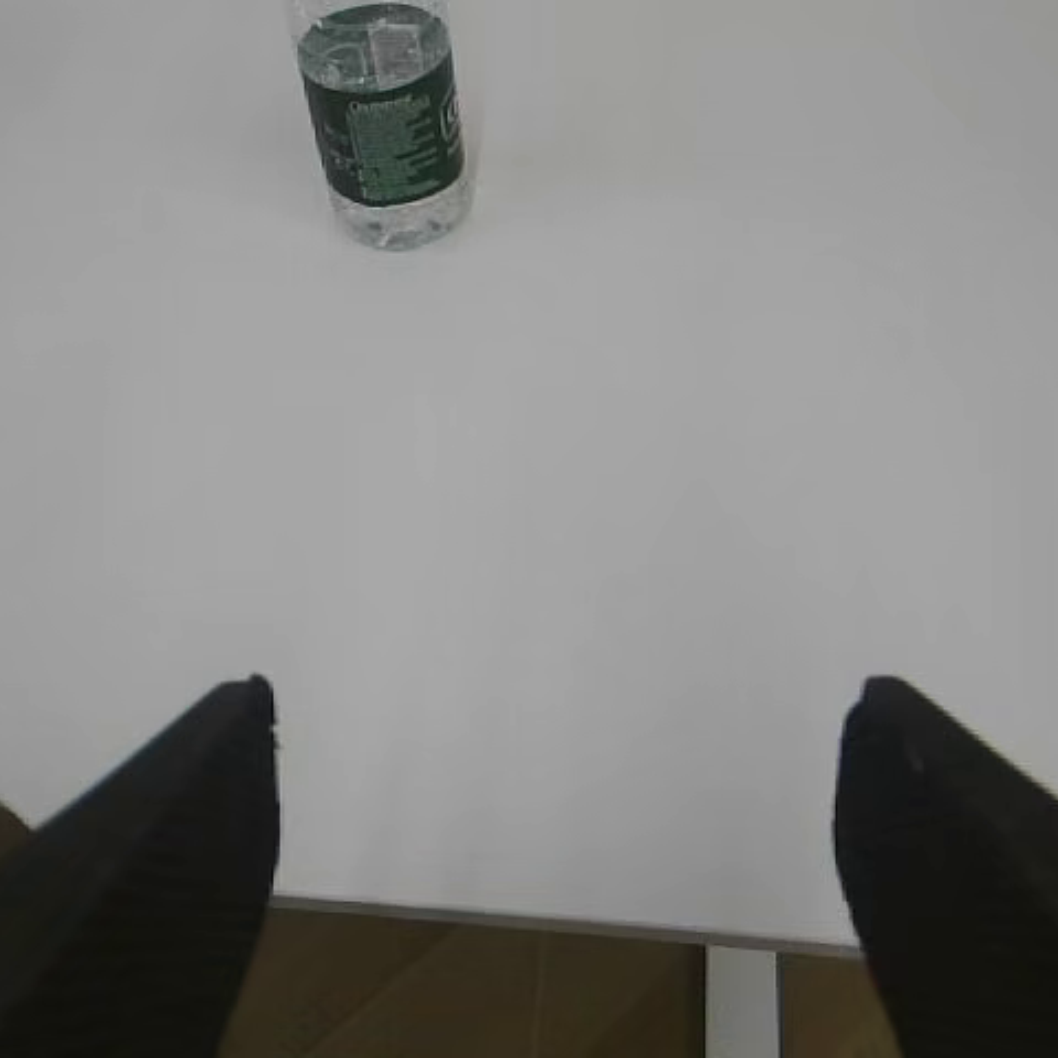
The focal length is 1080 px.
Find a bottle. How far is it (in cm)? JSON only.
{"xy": [380, 133], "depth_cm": 41.4}
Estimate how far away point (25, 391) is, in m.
0.421
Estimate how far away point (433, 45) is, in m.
0.408
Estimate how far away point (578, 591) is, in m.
0.371
